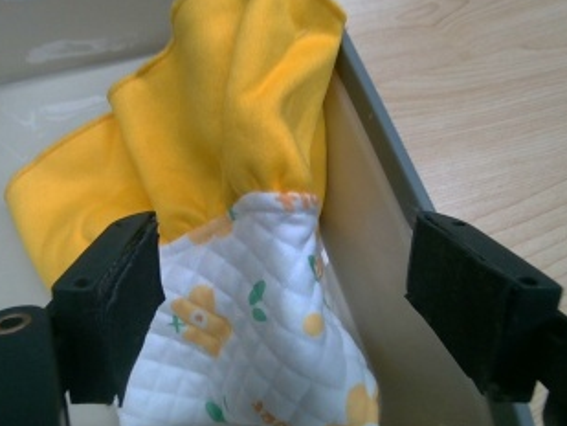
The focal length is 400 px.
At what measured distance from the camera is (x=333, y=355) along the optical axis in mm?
125

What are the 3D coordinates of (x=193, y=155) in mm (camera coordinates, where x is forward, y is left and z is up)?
(160, 37, 24)

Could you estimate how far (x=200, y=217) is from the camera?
0.16 meters

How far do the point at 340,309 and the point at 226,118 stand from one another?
0.405 feet

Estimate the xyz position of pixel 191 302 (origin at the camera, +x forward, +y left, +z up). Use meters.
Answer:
(0.157, 0.037, -0.036)

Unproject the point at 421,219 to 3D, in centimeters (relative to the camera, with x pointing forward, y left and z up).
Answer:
(9.7, -3.2, -0.2)

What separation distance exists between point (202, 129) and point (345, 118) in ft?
0.19

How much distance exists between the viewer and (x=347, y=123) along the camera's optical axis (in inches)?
6.39

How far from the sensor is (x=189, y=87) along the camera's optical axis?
0.476 ft

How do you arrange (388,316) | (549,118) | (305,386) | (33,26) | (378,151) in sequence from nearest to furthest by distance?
(305,386), (378,151), (388,316), (33,26), (549,118)

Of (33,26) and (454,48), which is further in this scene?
(454,48)

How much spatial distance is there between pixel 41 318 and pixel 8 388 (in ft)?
0.05

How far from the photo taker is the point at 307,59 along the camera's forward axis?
0.14 m

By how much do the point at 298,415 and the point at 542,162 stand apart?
0.752 feet

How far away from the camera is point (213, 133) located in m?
0.14

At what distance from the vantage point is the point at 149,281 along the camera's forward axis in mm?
89

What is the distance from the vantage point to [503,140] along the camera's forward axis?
26.6cm

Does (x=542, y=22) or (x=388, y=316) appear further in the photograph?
(x=542, y=22)

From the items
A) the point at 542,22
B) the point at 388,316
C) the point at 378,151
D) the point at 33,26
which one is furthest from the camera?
the point at 542,22

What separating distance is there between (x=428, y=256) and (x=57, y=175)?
165 mm

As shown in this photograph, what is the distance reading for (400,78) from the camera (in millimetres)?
270

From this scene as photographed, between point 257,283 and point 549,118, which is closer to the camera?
point 257,283

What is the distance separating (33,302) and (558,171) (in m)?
0.31
